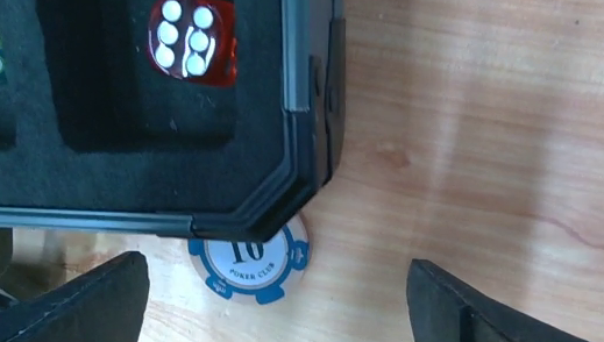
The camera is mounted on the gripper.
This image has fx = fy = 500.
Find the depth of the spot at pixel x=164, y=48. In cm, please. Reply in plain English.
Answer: The distance from the camera to the spot at pixel x=164, y=48 is 10.5 cm.
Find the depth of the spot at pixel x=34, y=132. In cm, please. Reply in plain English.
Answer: Along the camera's viewing axis, the spot at pixel x=34, y=132 is 10.9 cm out.
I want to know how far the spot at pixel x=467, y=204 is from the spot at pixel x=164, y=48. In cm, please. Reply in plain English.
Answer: Going straight from the spot at pixel x=467, y=204 to the spot at pixel x=164, y=48 covers 9.2 cm.
